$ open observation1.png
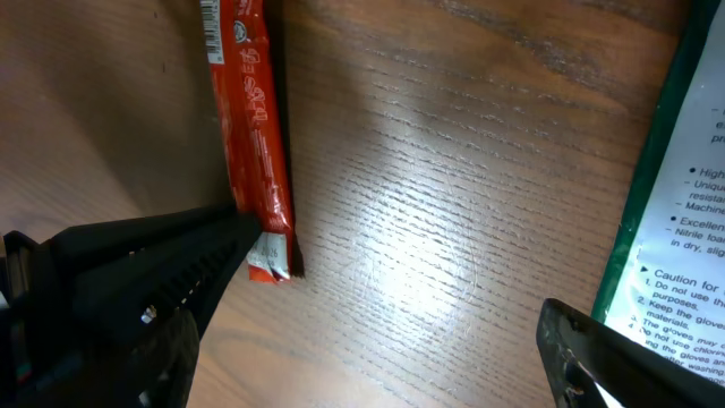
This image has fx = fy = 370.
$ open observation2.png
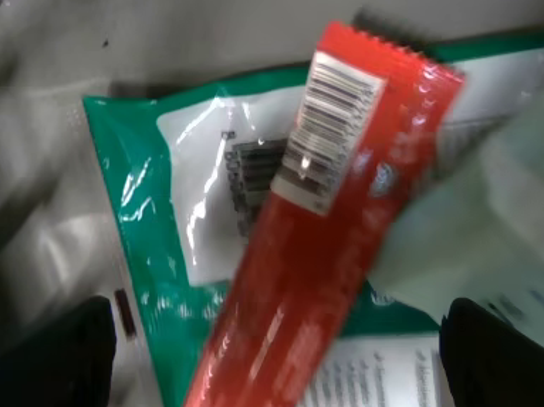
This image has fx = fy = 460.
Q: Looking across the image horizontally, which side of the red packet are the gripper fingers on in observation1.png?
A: right
